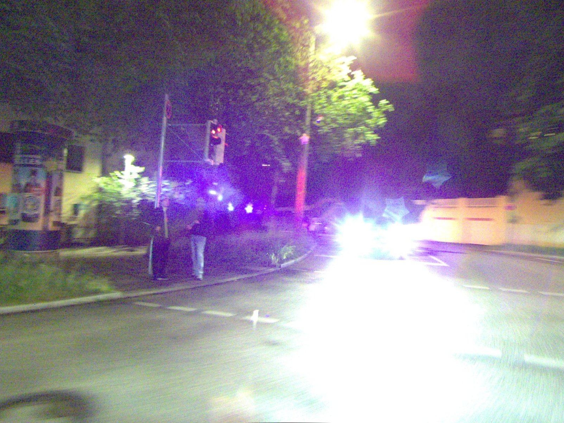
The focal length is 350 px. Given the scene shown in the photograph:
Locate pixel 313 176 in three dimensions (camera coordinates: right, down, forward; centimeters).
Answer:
(442, -477, 4890)

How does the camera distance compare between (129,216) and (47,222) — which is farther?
(129,216)

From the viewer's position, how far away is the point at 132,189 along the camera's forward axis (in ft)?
57.5

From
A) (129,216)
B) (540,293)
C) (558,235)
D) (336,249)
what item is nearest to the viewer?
(540,293)

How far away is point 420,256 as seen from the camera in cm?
1261

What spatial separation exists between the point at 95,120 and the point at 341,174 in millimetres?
32924

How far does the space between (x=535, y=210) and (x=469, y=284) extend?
24.0 metres

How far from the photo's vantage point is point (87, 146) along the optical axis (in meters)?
16.7

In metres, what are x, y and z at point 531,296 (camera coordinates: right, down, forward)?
(4.85, 1.58, 6.62)

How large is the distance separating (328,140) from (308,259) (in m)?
8.36

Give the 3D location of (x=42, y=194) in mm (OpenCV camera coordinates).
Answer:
(-7460, -494, 10985)

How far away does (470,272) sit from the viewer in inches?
363

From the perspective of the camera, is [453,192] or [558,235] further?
[453,192]

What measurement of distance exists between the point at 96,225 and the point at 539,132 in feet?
66.1

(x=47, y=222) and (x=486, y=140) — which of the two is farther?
(x=486, y=140)

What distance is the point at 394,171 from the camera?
114 feet

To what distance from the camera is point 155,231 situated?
7580mm

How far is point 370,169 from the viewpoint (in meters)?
36.9

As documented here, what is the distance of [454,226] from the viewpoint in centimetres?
2939

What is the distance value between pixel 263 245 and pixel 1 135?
43.6 feet

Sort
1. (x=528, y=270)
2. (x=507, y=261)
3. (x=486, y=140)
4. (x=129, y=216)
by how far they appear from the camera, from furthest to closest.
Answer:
(x=486, y=140), (x=129, y=216), (x=507, y=261), (x=528, y=270)

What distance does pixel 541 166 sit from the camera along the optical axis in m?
17.2

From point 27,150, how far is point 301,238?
997 centimetres
